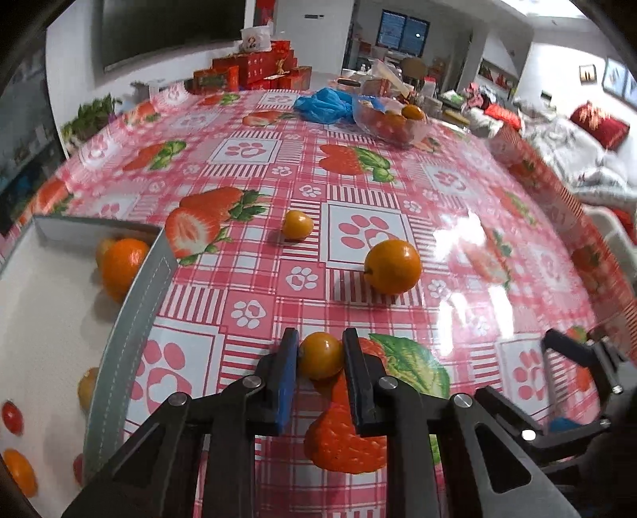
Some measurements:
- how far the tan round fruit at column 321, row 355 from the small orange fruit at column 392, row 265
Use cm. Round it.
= 6
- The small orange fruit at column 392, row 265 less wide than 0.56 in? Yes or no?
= No
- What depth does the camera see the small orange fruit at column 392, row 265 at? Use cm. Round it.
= 14
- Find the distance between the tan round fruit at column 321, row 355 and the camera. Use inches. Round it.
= 4
